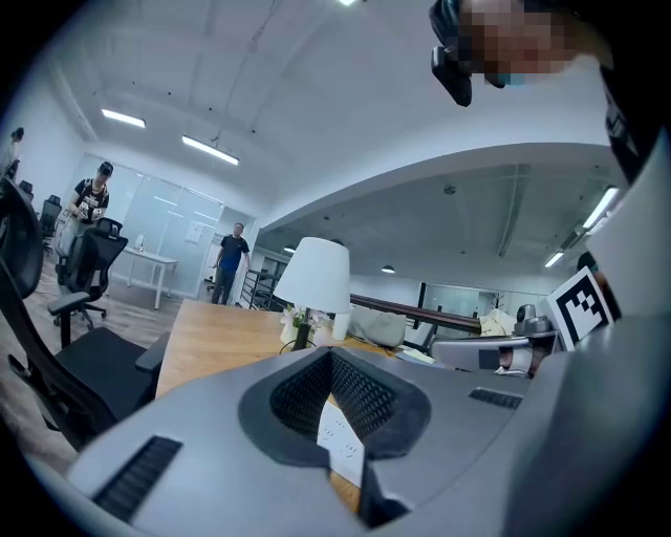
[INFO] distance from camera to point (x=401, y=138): 51.8 in
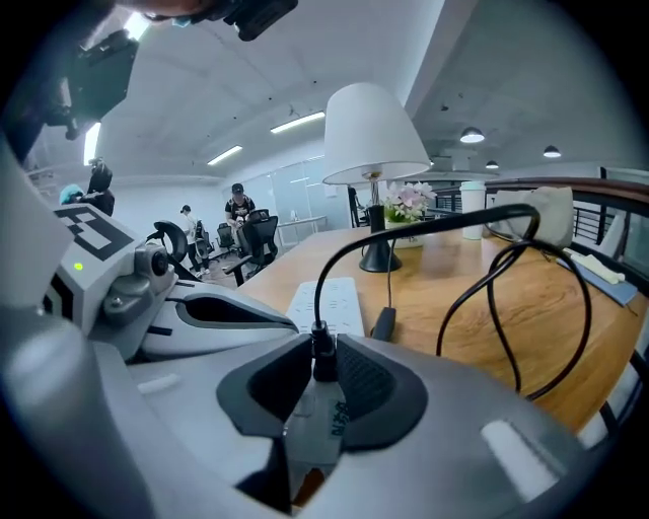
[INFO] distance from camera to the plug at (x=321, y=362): 3.8 in
